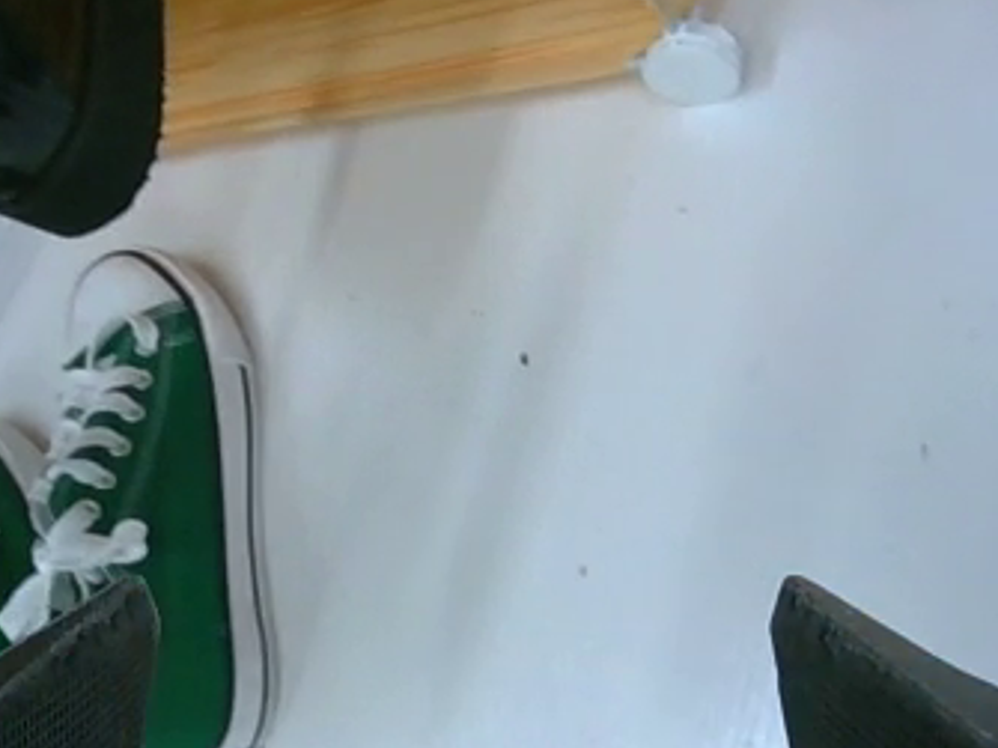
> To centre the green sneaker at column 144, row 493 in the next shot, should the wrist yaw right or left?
left
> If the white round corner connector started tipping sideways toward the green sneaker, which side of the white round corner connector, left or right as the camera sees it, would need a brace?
left
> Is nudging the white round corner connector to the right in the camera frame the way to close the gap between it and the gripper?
no
